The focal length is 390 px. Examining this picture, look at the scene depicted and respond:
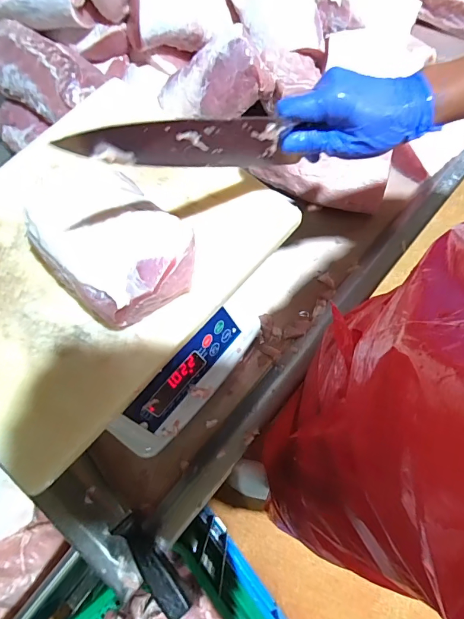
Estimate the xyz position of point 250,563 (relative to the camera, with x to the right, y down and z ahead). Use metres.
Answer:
(0.058, 0.792, 1.204)

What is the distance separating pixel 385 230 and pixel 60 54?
55.0cm

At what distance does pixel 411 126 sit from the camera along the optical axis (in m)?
0.338

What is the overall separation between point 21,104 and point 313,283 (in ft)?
1.802

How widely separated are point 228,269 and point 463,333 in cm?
25.6

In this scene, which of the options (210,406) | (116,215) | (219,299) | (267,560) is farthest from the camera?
(267,560)

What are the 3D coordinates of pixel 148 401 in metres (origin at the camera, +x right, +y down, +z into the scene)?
(-0.096, 0.105, 0.440)

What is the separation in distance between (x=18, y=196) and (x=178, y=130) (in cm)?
25.3

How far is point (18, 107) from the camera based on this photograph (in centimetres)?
62.3

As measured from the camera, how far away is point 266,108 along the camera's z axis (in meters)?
0.629

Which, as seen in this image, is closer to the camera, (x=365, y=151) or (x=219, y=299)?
(x=365, y=151)

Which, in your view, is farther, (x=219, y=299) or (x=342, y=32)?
(x=342, y=32)

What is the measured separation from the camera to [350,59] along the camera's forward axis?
0.688m

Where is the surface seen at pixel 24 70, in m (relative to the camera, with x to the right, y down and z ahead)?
(-0.315, -0.361, 0.584)

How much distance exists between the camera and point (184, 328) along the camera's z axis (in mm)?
391

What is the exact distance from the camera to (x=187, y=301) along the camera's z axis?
0.399m

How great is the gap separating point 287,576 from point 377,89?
53.33 inches

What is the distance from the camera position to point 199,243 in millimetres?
416

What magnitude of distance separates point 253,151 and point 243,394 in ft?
1.055

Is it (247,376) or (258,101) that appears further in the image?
(258,101)

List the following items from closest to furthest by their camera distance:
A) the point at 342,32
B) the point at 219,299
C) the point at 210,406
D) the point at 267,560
the point at 219,299 < the point at 210,406 < the point at 342,32 < the point at 267,560

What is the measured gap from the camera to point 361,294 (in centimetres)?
54.9

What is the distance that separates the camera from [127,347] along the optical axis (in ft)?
1.236
